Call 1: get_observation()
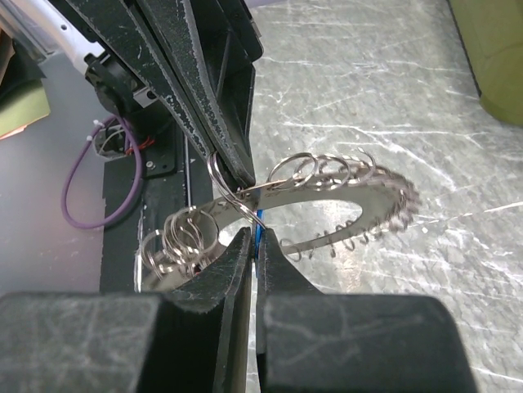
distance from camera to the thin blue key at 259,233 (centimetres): 13.3
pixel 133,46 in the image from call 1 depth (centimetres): 12.2
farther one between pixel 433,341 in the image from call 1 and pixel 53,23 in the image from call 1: pixel 53,23 in the image from call 1
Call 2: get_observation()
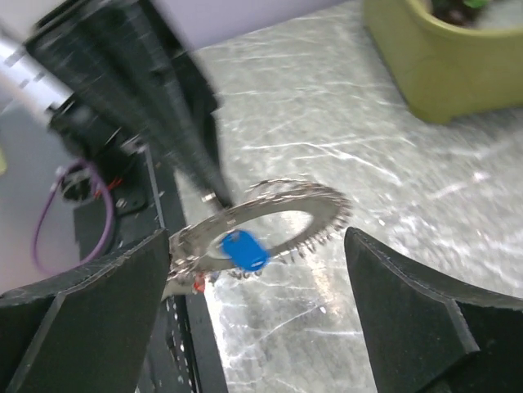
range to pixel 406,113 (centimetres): 53.0
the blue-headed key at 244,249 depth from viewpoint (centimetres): 20.3
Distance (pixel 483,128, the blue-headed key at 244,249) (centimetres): 47.9
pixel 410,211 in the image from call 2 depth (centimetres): 43.8
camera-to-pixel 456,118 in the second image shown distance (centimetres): 51.1
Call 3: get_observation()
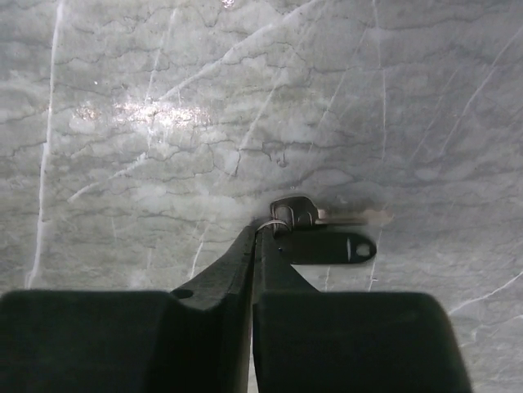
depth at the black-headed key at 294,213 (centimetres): 14.4
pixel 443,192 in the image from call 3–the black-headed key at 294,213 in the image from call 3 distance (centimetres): 6.6
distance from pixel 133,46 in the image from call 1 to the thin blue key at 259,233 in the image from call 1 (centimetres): 8.8
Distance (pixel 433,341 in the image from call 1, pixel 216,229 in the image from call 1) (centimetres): 13.4
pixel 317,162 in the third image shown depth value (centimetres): 13.3
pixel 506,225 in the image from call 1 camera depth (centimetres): 37.3
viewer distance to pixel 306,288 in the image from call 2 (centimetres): 40.2
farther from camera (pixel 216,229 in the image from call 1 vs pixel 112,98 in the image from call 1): pixel 112,98 in the image from call 1
